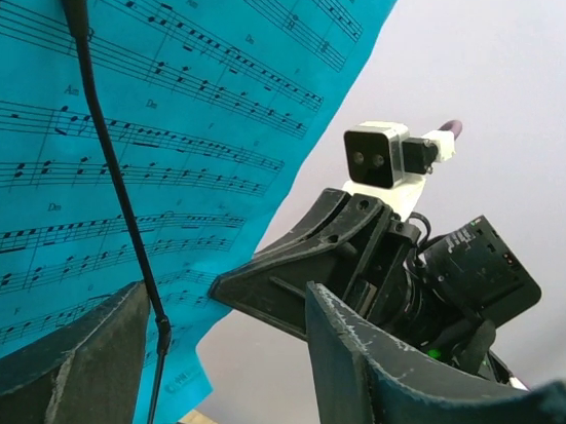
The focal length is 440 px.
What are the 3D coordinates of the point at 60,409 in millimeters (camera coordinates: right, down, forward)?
(-38, 34, 72)

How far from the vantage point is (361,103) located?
1.973 ft

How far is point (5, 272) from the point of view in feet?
0.450

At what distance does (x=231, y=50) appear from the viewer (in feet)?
0.517

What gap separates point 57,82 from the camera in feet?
0.379

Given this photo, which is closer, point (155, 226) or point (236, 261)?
point (155, 226)

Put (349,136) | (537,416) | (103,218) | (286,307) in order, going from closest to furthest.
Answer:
(537,416), (103,218), (286,307), (349,136)

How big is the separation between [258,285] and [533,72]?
485mm

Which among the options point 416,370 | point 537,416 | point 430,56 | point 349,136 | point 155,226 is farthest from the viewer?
point 430,56

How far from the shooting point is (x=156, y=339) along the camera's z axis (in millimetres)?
208

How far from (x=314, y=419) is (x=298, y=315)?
567 millimetres

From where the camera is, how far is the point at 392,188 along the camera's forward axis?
0.316 metres

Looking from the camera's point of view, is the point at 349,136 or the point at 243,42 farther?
the point at 349,136

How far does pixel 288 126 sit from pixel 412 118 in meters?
0.424

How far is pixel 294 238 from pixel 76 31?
0.631 feet

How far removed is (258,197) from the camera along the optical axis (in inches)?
9.13

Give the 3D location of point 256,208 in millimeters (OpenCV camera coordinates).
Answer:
(-15, -2, 237)

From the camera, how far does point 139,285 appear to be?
0.132 m

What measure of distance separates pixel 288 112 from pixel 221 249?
80 millimetres

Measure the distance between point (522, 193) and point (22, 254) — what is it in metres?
0.603

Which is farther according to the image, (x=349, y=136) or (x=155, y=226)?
(x=349, y=136)

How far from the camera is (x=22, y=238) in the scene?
13.5 centimetres

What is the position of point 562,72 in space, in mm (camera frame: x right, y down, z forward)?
(332, -166, 550)
